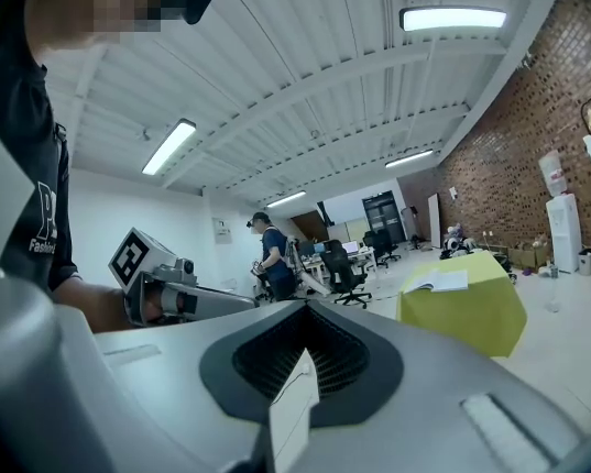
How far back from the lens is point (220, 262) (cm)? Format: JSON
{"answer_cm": 343}

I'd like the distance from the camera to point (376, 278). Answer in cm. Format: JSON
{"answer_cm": 329}

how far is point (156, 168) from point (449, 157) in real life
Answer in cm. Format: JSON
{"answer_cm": 602}

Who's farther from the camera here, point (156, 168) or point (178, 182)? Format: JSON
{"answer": "point (178, 182)"}

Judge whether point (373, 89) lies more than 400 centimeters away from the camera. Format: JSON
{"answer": false}

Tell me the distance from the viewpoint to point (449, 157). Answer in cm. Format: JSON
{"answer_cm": 295}

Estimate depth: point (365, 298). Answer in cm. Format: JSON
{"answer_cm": 271}

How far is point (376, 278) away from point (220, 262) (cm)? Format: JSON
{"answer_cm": 334}

